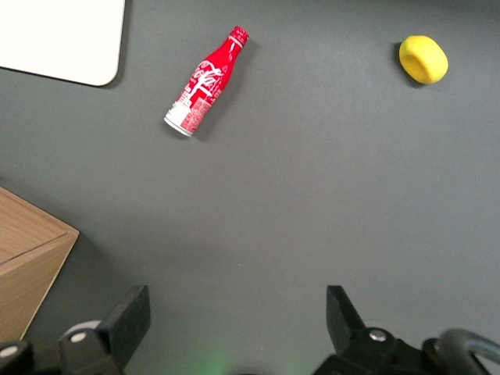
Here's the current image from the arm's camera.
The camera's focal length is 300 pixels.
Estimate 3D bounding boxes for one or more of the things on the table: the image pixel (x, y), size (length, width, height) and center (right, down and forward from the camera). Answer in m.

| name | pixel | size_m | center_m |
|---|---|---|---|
| red bottle | [211, 76] | [0.184, 0.050, 0.046] | [-0.062, -0.169, 0.483] |
| yellow lemon | [420, 56] | [0.085, 0.050, 0.040] | [0.277, -0.207, 0.482] |

